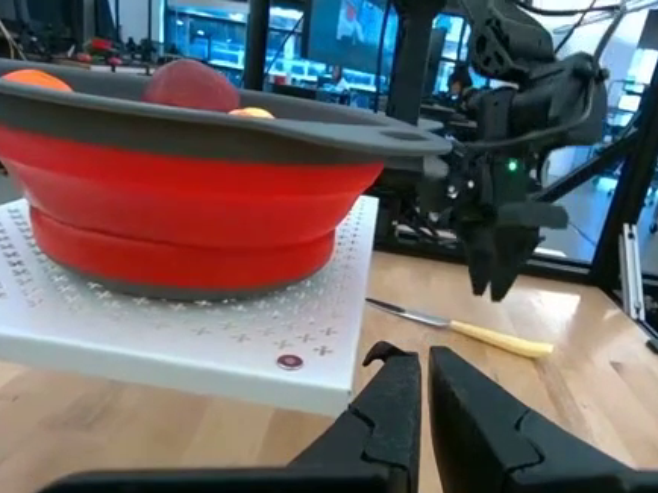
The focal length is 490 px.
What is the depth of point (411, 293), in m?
0.63
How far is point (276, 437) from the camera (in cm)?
34.4
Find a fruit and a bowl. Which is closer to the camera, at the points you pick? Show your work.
Fruit: pixel (187, 85), depth ≈ 22.9 cm
Bowl: pixel (191, 202), depth ≈ 17.1 cm
Comparison: 17.1 < 22.9
Closer to the camera: bowl
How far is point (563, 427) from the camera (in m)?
0.41
